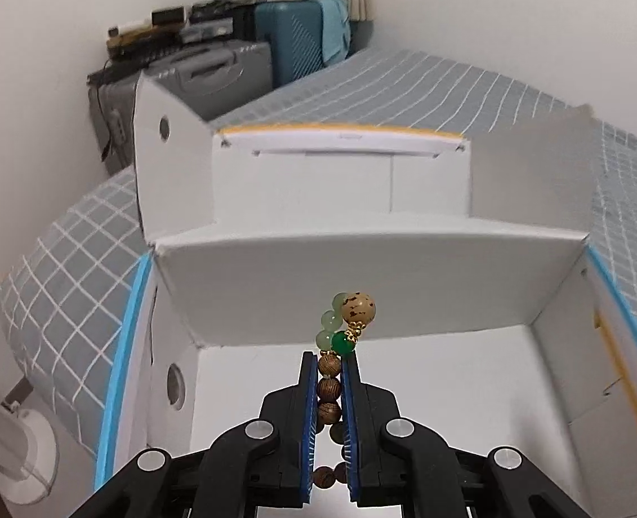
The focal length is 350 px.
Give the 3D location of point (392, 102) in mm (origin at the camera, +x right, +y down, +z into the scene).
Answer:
(182, -391, 787)

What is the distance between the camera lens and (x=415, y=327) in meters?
0.288

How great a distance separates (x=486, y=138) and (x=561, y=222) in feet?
0.594

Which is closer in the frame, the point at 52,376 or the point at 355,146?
the point at 52,376

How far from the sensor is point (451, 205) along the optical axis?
1.459 ft

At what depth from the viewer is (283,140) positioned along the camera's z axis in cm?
41.6

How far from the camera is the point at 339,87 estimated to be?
83.7 centimetres

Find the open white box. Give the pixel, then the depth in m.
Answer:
[386,273], 0.236 m

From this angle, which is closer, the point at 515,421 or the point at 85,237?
the point at 515,421

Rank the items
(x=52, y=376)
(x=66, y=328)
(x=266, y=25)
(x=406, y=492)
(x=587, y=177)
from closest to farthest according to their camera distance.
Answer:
(x=406, y=492)
(x=587, y=177)
(x=52, y=376)
(x=66, y=328)
(x=266, y=25)

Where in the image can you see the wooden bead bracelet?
(331, 391)

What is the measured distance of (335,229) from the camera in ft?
0.695

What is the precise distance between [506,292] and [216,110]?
751 millimetres

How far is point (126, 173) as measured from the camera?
49.8 cm

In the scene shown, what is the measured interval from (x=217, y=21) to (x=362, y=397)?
3.179 ft

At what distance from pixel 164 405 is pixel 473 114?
2.964 feet

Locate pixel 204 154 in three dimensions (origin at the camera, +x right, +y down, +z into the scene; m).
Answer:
(-0.131, -0.122, 0.371)

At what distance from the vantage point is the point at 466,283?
0.251 m

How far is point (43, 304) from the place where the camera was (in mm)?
310
